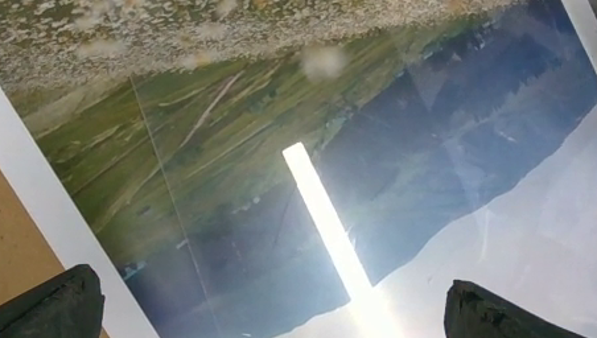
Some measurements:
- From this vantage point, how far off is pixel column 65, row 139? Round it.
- 9 in
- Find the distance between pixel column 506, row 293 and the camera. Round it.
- 11 in
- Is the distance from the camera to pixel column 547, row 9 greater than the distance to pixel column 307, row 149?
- yes
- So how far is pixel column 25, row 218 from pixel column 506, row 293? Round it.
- 9 in
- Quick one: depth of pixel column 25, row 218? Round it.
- 9 in
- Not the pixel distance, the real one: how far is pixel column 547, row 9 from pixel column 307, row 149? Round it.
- 6 in
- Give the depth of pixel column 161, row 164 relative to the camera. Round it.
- 9 in
